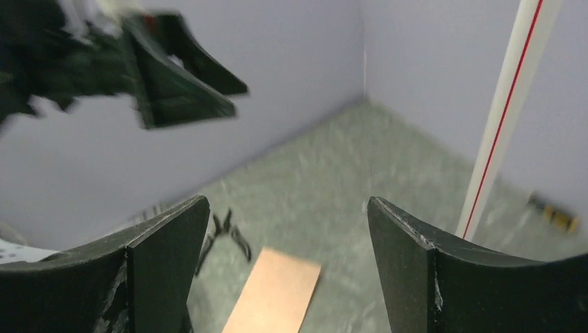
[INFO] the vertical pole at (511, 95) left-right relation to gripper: right
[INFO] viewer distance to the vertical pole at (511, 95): 27.4 cm
